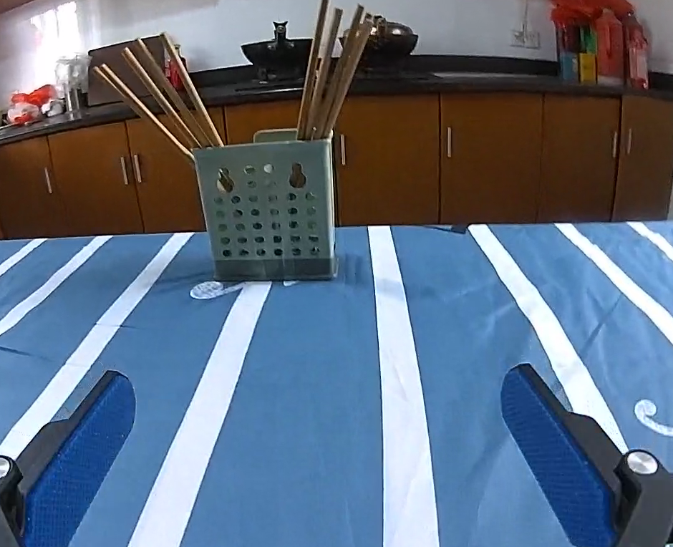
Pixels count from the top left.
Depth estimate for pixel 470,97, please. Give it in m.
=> 1.428
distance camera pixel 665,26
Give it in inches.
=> 53.6
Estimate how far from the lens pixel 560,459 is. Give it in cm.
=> 8.1
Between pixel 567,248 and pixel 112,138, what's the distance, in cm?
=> 155.2
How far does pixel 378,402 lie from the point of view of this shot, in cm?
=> 29.0
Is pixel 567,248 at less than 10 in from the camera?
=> No.
